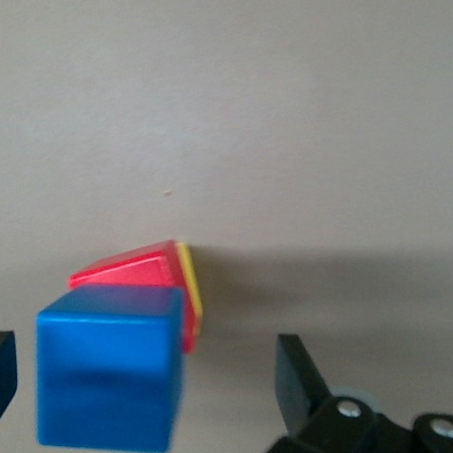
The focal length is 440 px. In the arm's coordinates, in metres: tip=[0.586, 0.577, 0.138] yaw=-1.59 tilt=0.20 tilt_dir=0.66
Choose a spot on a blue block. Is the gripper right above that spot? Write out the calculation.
Blue block: pixel (110, 355)
Going straight down, the gripper lands at: (151, 345)
Gap right in the image ≈ -0.009 m
Gap up in the image ≈ 0.004 m
Image right, in the arm's axes = (cos(yaw), sin(yaw)) = (cos(-1.59), sin(-1.59)) = (-0.019, -1.000)
Image up, in the arm's axes = (-sin(yaw), cos(yaw)) = (1.000, -0.019)
Move = gap right * image right + gap up * image up = -0.009 * (-0.019, -1.000) + 0.004 * (1.000, -0.019) = (0.004, 0.009) m
Goal = tip + move = (0.586, 0.577) + (0.004, 0.009) = (0.590, 0.586) m
Length of the move = sqrt(0.004^2 + 0.009^2) = 0.010 m
Lined up (within 0.02 m)? 0.010 < 0.02, so yes
